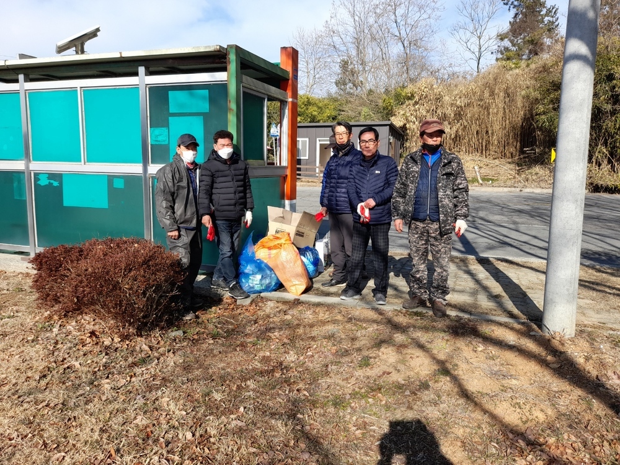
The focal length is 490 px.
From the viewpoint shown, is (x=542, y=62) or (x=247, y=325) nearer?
(x=247, y=325)

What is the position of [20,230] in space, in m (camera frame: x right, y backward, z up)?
(-4.44, -7.50, 0.03)

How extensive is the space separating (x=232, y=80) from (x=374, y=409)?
13.3 feet

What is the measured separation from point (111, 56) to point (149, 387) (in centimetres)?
450

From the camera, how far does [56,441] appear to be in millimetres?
2867

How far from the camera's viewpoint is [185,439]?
291 centimetres

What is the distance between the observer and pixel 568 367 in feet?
12.3

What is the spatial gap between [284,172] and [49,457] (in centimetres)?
512

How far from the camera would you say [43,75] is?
742cm

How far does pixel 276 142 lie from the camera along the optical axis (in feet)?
26.1

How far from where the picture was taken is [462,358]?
394 centimetres

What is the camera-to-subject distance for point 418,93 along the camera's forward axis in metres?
30.6

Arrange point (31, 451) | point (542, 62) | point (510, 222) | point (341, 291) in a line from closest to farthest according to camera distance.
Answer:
point (31, 451)
point (341, 291)
point (510, 222)
point (542, 62)

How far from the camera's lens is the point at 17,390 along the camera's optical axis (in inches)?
135

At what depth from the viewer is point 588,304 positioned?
17.3 ft

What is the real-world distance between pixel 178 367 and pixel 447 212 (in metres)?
2.79

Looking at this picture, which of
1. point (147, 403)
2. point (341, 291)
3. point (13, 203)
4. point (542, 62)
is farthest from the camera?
point (542, 62)

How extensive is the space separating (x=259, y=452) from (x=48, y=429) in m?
1.31

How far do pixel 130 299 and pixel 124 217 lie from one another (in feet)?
9.55

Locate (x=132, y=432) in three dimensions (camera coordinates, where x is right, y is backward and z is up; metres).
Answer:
(-1.07, -2.96, -1.21)

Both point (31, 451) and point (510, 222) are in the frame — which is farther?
point (510, 222)

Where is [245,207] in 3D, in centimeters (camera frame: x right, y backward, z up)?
(-73, -552, 28)

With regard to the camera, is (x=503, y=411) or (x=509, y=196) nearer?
(x=503, y=411)
